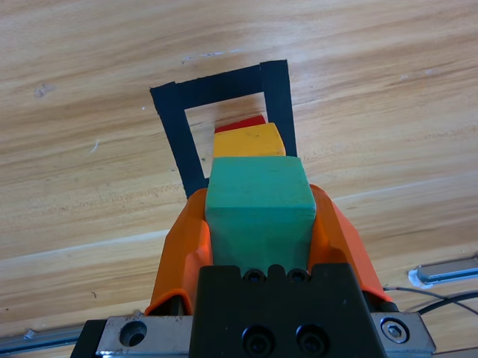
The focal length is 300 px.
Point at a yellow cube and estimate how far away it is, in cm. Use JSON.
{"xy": [256, 141], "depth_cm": 17.1}
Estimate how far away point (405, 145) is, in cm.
25.0
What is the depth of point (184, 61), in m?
0.209
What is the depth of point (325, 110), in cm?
23.1
